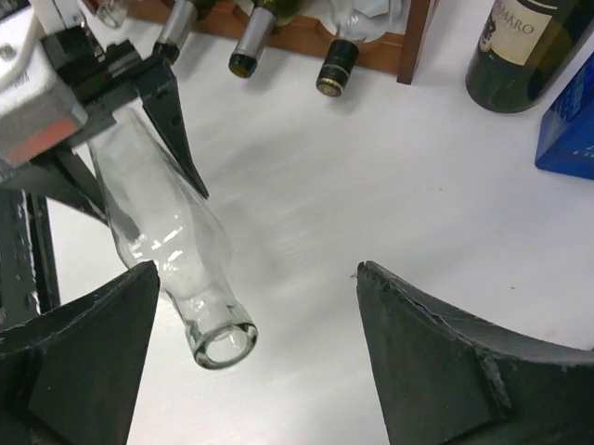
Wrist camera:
To line up with the wine rack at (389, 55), the gripper must shift right.
Relative to the end effector, the wine bottle at (244, 59) falls on the left.
Ignoring sideways offset, the wine bottle at (244, 59) is ahead of the fingertips along the gripper's pointing direction by 0.310 metres.
The approach depth from the fingertips to the wine rack is about 0.299 metres.
